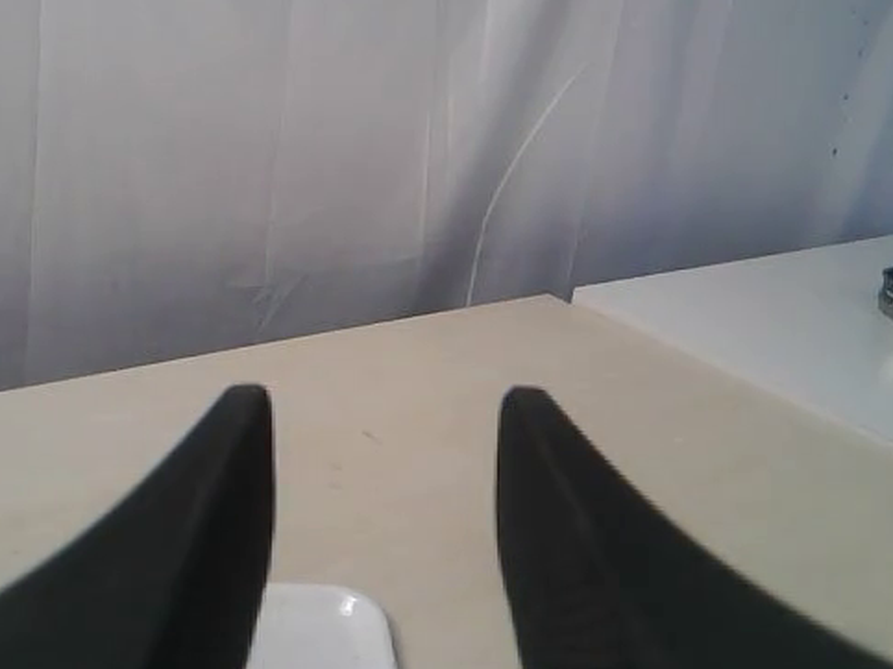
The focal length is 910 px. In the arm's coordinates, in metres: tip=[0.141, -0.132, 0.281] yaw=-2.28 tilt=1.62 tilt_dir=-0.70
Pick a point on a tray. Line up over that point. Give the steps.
Tray: at (326, 640)
Spot straight below the gripper: below the picture
Error right in the picture ≈ 0.020 m
Error up in the picture ≈ 0.245 m
Picture right, in the arm's axes = (cos(yaw), sin(yaw)) = (cos(-2.28), sin(-2.28)) = (-0.651, -0.759)
Picture up, in the arm's axes = (-sin(yaw), cos(yaw)) = (0.759, -0.651)
Move = error right × picture right + error up × picture up = 0.020 × (-0.651, -0.759) + 0.245 × (0.759, -0.651) = (0.173, -0.175) m
Target = tip + move = (0.141, -0.132) + (0.173, -0.175) = (0.314, -0.307) m
Length of the move = √(0.173² + (-0.175)²) = 0.246 m
Lined up before the move (within 0.02 m)? 0.246 ≥ 0.02, so no
